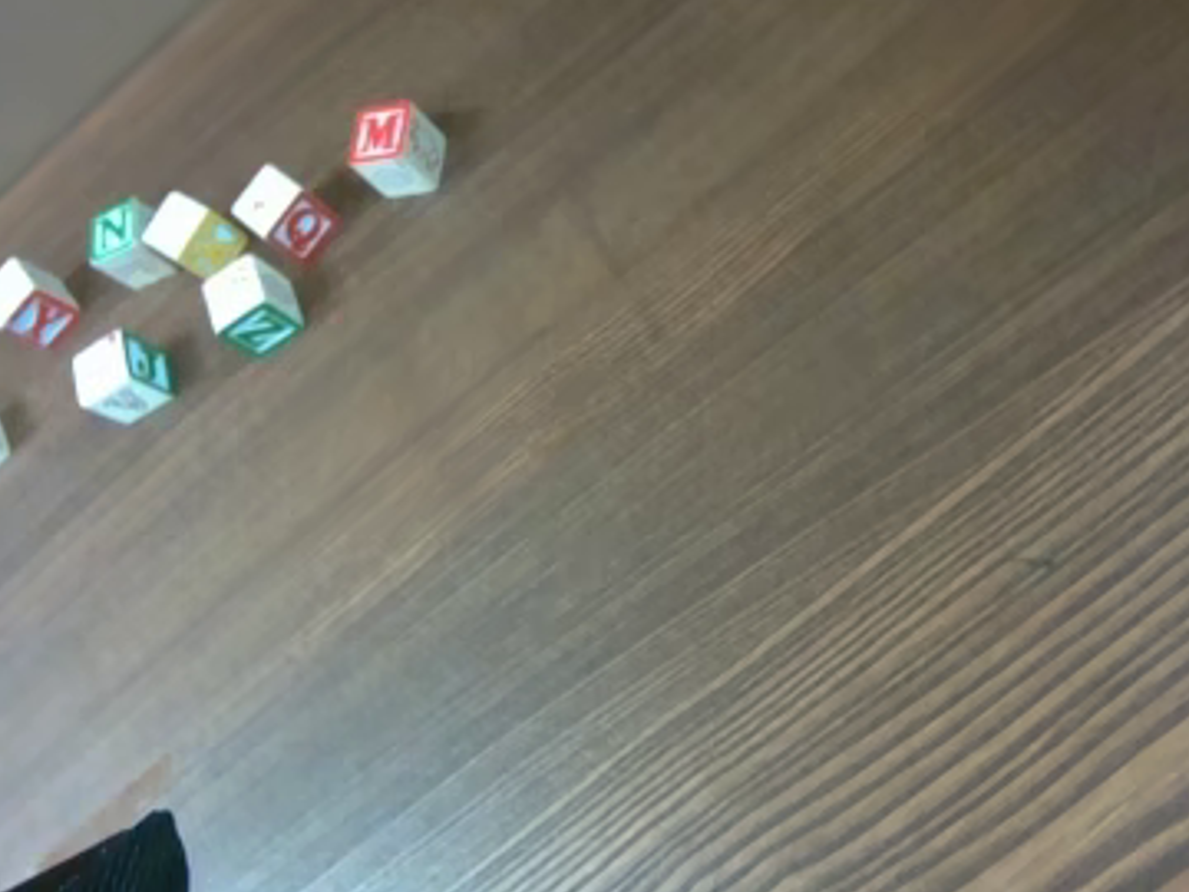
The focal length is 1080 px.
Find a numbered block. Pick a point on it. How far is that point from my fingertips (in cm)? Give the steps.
Where the fingertips would meet: at (701, 885), depth ≈ 9.5 cm
Numbered block: at (401, 147), depth ≈ 48.2 cm
Forward = object depth - fingertip depth = 48.2 - 9.5 = 38.7 cm
Right of the fingertips ≈ -13.6 cm
Down from the fingertips ≈ -19.0 cm
Total distance = sqrt(forward^2 + right^2 + down^2) = sqrt(38.7^2 + (-13.6)^2 + (-19.0)^2) = 45.2 cm
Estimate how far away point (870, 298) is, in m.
0.418
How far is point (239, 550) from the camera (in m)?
0.483
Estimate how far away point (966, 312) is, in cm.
40.4
